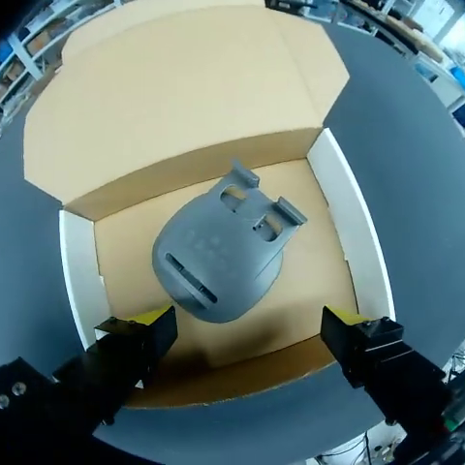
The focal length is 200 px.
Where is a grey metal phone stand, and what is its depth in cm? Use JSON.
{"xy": [221, 256], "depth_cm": 14.4}
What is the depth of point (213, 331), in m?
0.139
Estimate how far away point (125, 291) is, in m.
0.138
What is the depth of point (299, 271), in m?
0.146
